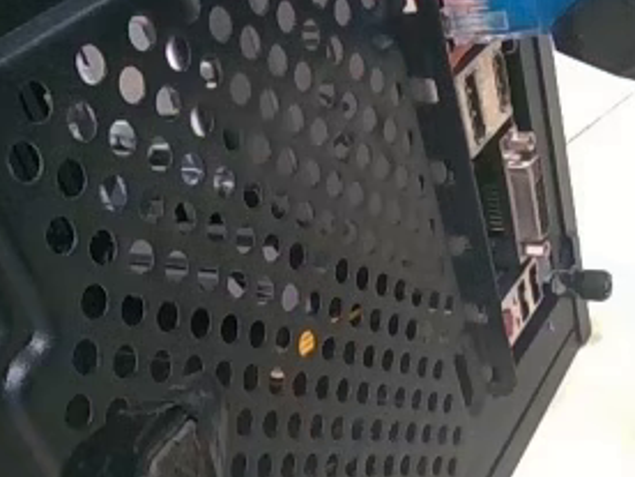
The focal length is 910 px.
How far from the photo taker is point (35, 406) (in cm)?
11.6

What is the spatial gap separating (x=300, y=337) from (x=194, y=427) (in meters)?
0.065

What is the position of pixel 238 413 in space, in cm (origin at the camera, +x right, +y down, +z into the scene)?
(-1.3, 2.9, 15.0)

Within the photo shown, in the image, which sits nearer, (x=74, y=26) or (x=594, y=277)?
(x=74, y=26)

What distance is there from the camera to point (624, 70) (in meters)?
0.166

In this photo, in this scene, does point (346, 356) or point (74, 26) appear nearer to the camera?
point (74, 26)

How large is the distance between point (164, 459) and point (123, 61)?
0.060 meters

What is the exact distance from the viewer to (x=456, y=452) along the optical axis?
21.8 cm

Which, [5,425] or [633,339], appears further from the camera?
[633,339]

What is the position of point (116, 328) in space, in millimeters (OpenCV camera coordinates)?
(-28, 13, 128)

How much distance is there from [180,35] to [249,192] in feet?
0.095

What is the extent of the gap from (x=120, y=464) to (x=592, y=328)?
0.230 m

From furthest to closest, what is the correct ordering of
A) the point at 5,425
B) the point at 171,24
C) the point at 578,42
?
1. the point at 578,42
2. the point at 171,24
3. the point at 5,425

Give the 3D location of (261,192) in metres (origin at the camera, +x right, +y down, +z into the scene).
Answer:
(-0.009, -0.007, 0.154)

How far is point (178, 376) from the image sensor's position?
5.47 inches

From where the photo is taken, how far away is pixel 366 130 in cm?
17.8

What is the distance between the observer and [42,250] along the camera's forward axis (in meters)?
0.117

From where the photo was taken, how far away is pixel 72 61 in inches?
4.74

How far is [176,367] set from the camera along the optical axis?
13.9 centimetres

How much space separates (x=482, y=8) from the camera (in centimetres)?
19.2

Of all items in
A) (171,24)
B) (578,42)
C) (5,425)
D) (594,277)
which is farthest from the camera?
(594,277)

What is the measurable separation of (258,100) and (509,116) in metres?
0.101

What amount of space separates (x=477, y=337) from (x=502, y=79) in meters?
0.064
